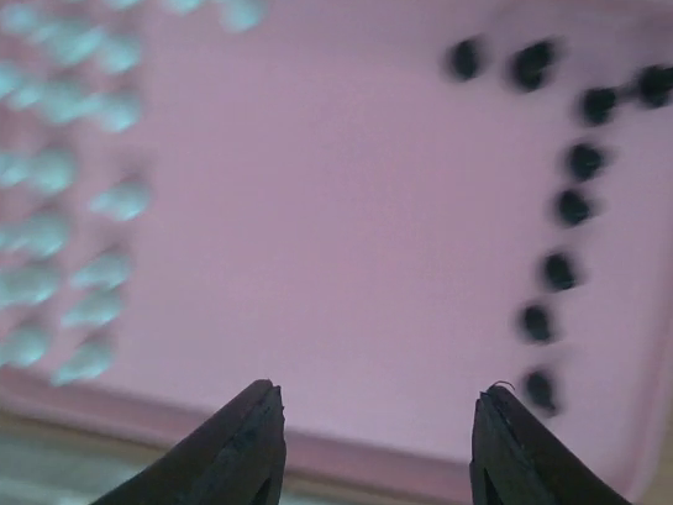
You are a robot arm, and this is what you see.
Is the gripper going to be short of the black pawn at x=558, y=272 even after moving 10 inches in the direction it points? Reply YES or NO.
Answer: NO
Find the depth of the pink tray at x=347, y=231. I need it in inches.
Answer: 8.3 inches
In which direction and by how much should the end effector translate sideways to align with the black pawn at x=558, y=272 in inches?
Answer: 2.9 inches right
Exercise: find the lateral displacement from the fingertips to the pink tray. I need it in inches.
Answer: 0.6 inches left
